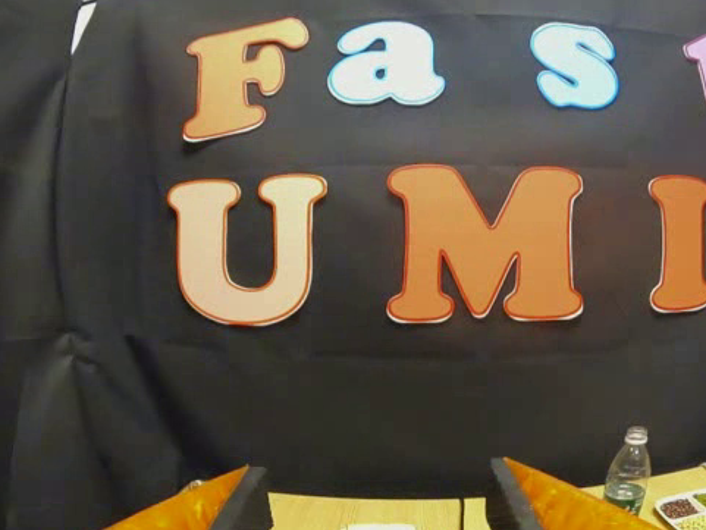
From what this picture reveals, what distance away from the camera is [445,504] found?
0.732m

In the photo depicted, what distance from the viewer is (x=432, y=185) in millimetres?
806

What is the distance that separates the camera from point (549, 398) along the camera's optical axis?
29.23 inches

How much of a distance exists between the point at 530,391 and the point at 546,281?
0.723 feet

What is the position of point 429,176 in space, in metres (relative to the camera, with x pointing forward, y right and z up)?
(0.808, 0.134, 0.176)

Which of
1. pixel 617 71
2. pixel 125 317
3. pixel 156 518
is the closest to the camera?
pixel 156 518

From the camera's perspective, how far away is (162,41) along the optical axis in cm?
93.0

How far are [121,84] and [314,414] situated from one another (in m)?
0.915

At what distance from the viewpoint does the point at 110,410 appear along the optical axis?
833mm

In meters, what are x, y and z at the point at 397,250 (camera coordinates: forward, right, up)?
(0.816, 0.077, 0.029)

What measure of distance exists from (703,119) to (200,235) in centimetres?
105.2

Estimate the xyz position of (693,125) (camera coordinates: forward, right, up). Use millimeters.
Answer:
(715, 673, 314)

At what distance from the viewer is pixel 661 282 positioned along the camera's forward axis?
0.715m

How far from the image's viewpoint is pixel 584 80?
2.543 feet

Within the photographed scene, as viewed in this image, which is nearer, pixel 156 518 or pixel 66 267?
pixel 156 518

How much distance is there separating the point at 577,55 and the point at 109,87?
101.9 centimetres

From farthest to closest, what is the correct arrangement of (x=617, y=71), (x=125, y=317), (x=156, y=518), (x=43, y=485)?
(x=125, y=317) > (x=617, y=71) > (x=43, y=485) > (x=156, y=518)

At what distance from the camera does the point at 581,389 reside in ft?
2.397

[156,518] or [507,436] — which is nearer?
[156,518]

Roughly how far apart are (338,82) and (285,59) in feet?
0.451

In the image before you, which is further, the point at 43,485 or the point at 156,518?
the point at 43,485

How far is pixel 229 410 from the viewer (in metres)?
0.856

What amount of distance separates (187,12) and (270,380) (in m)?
0.965
